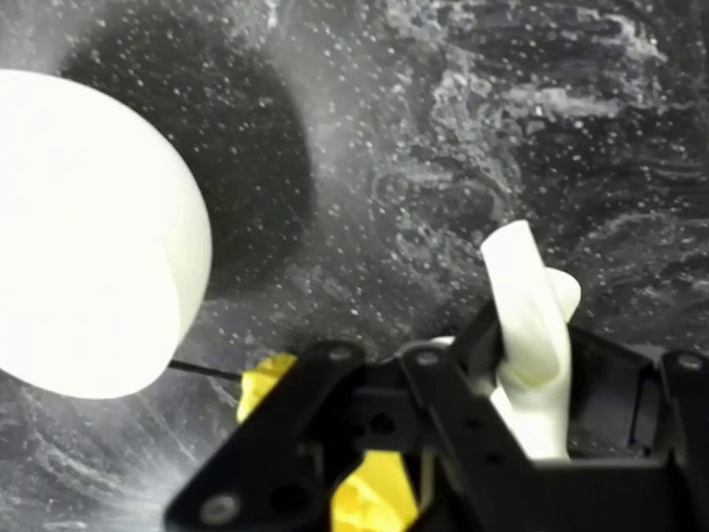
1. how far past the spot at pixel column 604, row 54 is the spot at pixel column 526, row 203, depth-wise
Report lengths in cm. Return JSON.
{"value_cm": 2.7}
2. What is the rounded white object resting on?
It appears to rest on a dark, marbled surface with pale streaks and speckles.
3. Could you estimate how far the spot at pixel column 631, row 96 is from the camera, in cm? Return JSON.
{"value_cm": 15.0}
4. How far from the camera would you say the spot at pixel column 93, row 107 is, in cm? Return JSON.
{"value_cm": 18.7}
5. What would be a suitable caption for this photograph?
A black gripper, with white and yellow material around it, is seen above a dark marbled surface beside a rounded white object.
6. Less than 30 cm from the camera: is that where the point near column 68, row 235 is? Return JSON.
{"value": true}
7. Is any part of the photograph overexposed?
Yes, the rounded white object on the left is so bright that most of its surface detail is lost.
